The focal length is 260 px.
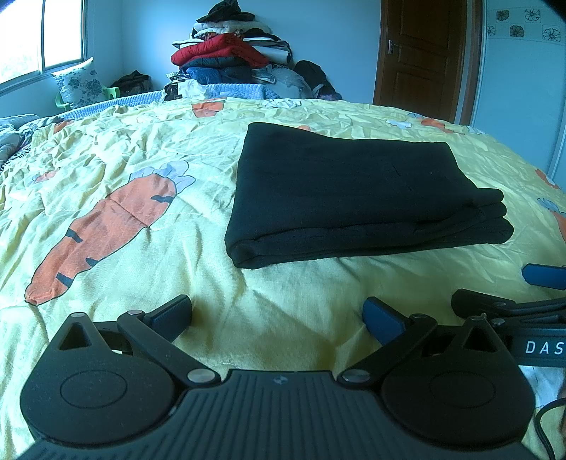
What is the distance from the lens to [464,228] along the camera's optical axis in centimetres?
17.9

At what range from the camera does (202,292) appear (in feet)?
0.494

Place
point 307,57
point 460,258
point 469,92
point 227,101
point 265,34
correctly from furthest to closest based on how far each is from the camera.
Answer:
point 307,57, point 265,34, point 469,92, point 227,101, point 460,258

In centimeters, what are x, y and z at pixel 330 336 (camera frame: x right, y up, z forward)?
(2.6, -5.2, 13.1)

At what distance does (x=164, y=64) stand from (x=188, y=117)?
2.387m

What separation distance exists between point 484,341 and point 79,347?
14.5 centimetres

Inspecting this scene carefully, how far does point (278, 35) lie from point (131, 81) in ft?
4.923

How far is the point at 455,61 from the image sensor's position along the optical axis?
5.507 ft

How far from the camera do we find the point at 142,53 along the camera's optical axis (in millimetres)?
1977

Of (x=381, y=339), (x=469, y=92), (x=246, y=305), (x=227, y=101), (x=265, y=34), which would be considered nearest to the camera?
(x=381, y=339)

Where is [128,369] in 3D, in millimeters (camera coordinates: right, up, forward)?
(-40, -35, 55)

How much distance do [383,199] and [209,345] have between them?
0.152 meters

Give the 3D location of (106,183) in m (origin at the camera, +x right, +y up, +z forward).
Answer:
(-0.205, 0.062, 0.257)

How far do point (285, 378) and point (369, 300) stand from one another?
0.285 feet

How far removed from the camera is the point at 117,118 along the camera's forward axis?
0.544 metres

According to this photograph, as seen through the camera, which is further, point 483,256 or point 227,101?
point 227,101

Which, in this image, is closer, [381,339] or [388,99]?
[381,339]

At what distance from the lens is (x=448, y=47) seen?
1.607m

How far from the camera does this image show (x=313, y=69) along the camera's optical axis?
1968 millimetres

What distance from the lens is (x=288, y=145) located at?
270 millimetres

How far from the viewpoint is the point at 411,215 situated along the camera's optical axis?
169 millimetres

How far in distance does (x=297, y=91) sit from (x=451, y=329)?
199.6 cm

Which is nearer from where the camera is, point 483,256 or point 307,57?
point 483,256
